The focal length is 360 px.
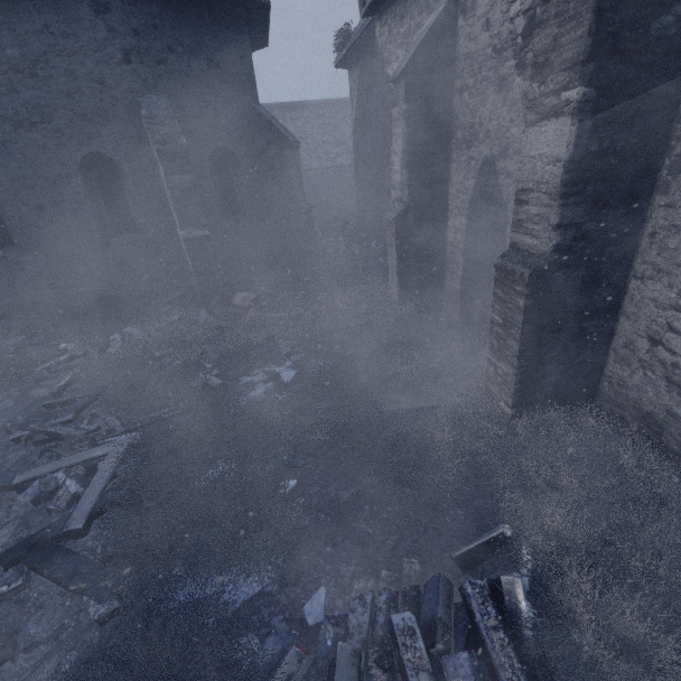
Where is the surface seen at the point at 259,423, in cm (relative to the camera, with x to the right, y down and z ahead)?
(-115, 118, 509)

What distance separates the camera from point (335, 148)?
34.7 m

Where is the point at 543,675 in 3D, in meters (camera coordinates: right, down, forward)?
(1.46, 2.40, 2.60)

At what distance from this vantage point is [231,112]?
9.69 metres

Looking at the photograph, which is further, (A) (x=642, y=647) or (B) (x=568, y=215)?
(B) (x=568, y=215)

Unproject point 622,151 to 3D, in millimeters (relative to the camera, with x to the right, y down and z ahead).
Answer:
(2589, -1735, 3282)

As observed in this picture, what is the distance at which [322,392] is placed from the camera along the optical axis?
581cm

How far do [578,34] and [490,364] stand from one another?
11.1 ft

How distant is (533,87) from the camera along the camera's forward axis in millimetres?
3390

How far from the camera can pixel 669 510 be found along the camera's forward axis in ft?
11.7

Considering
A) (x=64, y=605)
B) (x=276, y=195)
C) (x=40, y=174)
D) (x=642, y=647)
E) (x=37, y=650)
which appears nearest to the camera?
(x=642, y=647)

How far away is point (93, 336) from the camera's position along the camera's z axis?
27.2 ft

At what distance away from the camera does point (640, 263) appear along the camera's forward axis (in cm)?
379

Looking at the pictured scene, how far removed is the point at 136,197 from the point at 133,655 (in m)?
9.27

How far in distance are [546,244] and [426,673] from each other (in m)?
3.69

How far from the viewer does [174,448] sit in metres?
4.86

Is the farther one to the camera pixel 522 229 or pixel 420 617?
pixel 522 229

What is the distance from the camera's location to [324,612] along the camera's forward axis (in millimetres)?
3152

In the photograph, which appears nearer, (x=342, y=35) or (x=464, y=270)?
(x=464, y=270)

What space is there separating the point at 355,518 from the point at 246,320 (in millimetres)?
5275

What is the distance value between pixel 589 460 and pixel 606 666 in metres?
1.92

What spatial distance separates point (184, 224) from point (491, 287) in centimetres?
693

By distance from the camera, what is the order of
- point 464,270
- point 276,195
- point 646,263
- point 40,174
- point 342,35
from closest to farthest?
1. point 646,263
2. point 464,270
3. point 40,174
4. point 276,195
5. point 342,35
